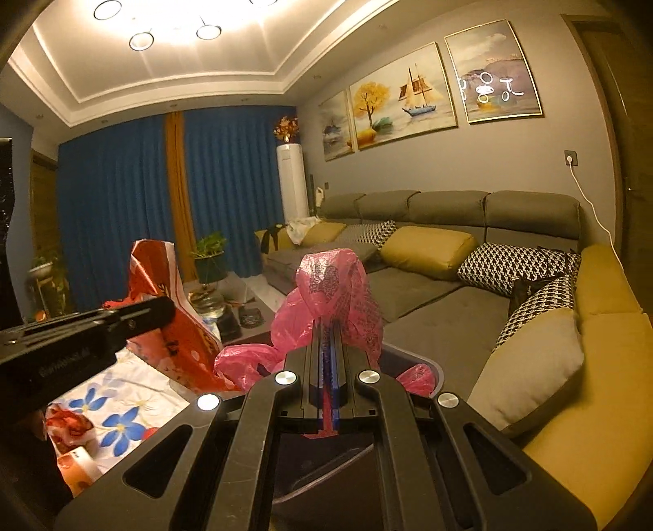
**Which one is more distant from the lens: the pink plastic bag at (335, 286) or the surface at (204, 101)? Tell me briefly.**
That would be the surface at (204, 101).

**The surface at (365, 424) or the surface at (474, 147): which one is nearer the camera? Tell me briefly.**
Looks like the surface at (365, 424).

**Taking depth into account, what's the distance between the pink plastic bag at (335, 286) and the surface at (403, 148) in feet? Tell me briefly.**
It comes to 7.4 feet.

